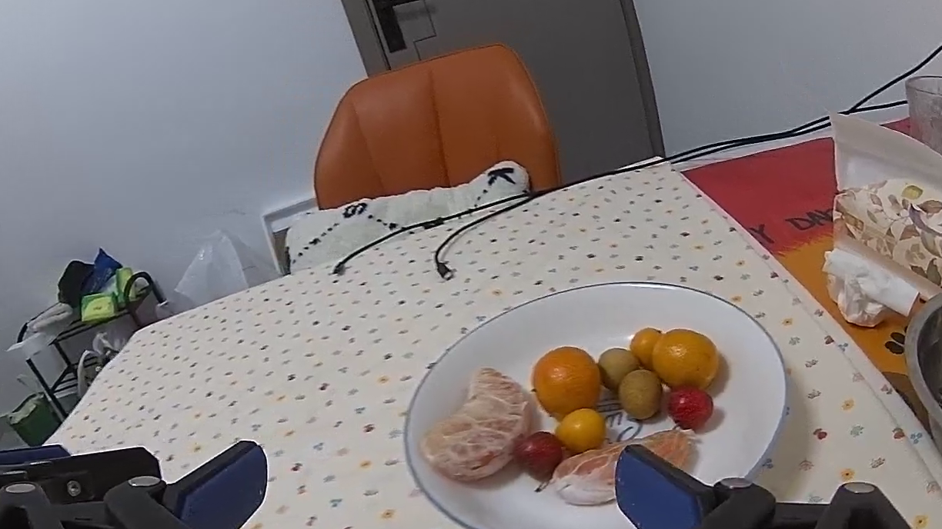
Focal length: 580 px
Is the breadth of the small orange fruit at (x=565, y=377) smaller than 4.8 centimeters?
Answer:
yes
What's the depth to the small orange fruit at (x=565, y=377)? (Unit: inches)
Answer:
Depth: 12.0 inches.
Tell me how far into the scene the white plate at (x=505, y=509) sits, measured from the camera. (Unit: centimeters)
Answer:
That's 27.6 centimeters.
